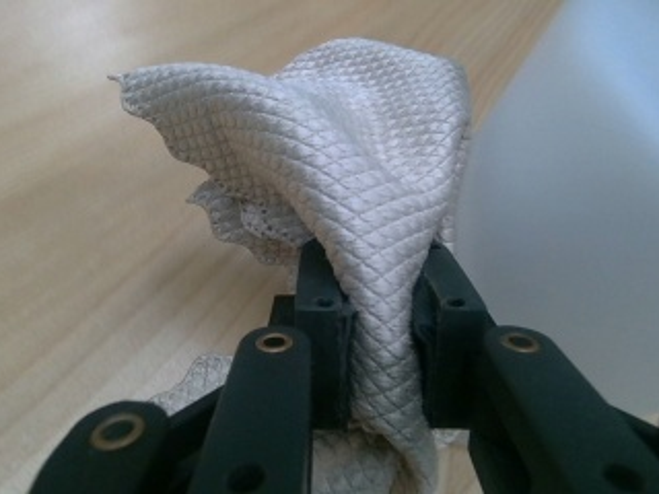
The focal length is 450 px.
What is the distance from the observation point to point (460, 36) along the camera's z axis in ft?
0.950

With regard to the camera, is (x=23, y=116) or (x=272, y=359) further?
(x=23, y=116)

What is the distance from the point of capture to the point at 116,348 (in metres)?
0.146

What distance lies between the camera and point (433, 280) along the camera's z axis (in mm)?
83

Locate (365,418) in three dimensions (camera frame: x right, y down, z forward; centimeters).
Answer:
(0.7, 3.2, 8.2)

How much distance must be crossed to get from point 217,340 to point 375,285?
0.299 ft

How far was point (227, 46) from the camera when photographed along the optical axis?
0.764ft

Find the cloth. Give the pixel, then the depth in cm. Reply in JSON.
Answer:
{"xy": [342, 132], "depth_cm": 9.0}

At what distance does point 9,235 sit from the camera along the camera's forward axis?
0.157m

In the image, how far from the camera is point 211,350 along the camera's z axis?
15.3cm

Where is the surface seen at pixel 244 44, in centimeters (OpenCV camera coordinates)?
(-4.6, -10.8, 23.7)

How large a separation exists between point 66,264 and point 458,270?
137 mm

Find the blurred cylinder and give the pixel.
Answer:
[610, 206]

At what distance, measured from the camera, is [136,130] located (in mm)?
192

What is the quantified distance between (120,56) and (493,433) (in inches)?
8.87

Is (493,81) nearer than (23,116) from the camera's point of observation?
No

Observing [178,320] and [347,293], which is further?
[178,320]

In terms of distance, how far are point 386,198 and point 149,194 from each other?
0.410 feet

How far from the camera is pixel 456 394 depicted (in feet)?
0.251
